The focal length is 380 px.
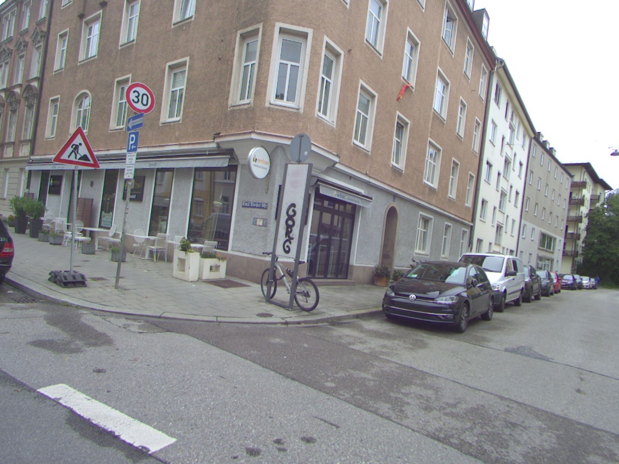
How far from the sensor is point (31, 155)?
21.4m

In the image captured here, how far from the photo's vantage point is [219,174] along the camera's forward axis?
503 inches

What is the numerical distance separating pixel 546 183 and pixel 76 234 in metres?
47.7

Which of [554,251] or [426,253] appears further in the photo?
[554,251]

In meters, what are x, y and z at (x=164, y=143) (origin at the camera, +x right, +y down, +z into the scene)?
(-5.12, -3.00, 13.59)

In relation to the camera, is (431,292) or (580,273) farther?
(580,273)

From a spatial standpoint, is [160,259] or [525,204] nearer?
[160,259]

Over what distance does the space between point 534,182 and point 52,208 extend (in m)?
42.9

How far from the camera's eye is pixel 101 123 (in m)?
16.7

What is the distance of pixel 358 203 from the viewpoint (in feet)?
43.2

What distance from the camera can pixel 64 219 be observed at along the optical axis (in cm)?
1859

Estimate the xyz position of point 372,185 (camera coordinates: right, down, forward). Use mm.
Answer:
(2392, -1705, 14460)

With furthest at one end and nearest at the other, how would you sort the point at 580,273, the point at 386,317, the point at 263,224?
the point at 580,273, the point at 263,224, the point at 386,317

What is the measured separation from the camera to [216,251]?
37.2ft

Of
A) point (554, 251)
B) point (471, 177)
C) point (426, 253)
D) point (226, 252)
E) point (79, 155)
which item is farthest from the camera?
point (554, 251)

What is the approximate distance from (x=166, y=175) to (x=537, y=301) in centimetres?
1713

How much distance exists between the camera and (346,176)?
42.5ft

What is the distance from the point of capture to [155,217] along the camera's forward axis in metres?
14.0

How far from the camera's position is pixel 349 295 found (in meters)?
10.7

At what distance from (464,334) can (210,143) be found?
8.73 metres

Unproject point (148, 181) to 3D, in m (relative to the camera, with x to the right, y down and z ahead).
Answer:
(-5.88, -1.75, 14.07)

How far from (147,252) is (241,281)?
4.48 meters

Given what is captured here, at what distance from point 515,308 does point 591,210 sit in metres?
61.4
